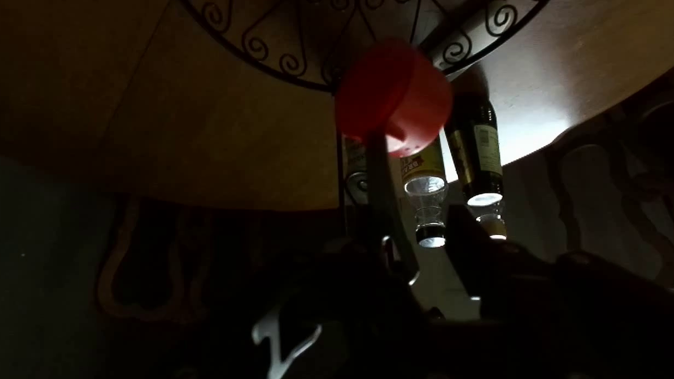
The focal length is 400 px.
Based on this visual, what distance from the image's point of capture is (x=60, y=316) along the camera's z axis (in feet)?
3.345

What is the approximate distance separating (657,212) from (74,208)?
1.484m

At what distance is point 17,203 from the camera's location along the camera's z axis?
93.7cm

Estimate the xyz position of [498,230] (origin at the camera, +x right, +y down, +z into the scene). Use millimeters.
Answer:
(194, 49, 483)

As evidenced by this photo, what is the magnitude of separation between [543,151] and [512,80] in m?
0.746

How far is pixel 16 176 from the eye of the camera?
936 millimetres

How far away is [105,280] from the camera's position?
1136 mm

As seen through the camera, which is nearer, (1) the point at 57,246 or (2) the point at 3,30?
(2) the point at 3,30

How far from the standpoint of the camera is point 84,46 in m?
0.498

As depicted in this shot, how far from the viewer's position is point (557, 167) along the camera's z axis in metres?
1.150

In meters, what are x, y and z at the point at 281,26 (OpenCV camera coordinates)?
(-0.065, -0.189, 0.466)

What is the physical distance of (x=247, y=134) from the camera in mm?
652

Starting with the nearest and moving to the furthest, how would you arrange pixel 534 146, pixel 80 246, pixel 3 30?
pixel 3 30 < pixel 534 146 < pixel 80 246

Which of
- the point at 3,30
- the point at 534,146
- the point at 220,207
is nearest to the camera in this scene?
the point at 3,30

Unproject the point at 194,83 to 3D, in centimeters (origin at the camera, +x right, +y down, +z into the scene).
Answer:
(-19.7, -14.6, 55.1)

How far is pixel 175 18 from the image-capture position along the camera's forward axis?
1.515ft

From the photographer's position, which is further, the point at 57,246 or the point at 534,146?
the point at 57,246

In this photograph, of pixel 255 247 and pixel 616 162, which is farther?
pixel 255 247

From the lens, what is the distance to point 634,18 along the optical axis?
454mm

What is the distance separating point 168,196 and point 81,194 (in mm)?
459

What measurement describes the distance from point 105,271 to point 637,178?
4.701ft

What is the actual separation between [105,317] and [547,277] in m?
1.304

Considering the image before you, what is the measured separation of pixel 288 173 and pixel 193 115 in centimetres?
21.2
